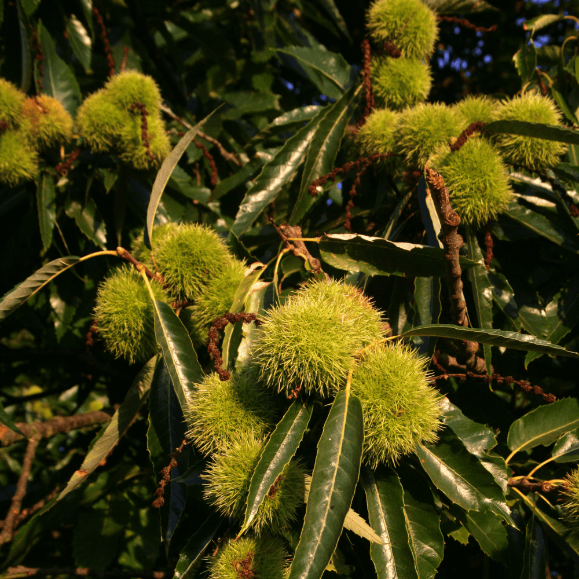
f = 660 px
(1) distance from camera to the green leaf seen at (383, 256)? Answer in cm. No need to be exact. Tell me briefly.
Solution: 42 cm.
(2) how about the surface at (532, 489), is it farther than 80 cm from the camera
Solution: nope
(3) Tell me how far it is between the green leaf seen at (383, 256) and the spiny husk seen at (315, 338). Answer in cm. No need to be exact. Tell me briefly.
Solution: 9 cm
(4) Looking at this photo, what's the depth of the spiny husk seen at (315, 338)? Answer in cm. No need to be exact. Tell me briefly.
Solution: I'd say 36 cm.
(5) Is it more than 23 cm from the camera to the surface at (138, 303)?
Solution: yep
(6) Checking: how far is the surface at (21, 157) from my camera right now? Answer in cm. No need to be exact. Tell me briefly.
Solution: It's 57 cm away.
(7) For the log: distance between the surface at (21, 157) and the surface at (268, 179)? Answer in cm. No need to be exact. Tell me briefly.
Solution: About 22 cm apart.
